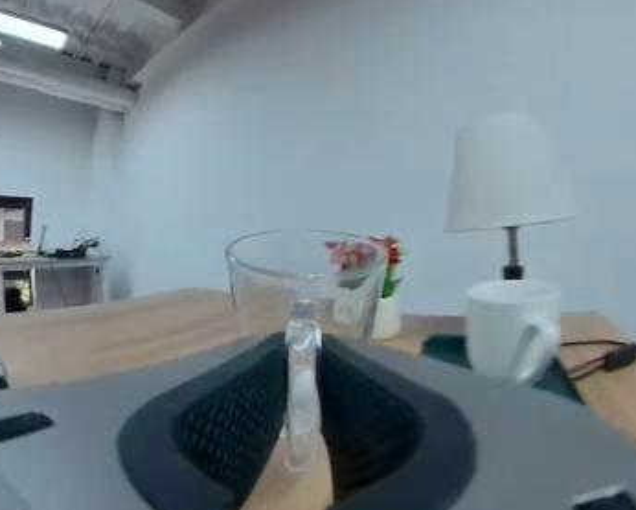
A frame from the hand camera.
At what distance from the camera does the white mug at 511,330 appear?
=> 7.4 inches
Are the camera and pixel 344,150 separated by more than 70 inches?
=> No
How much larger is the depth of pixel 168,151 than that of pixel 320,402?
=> 71.2 inches
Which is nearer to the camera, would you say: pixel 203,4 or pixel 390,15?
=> Pixel 390,15
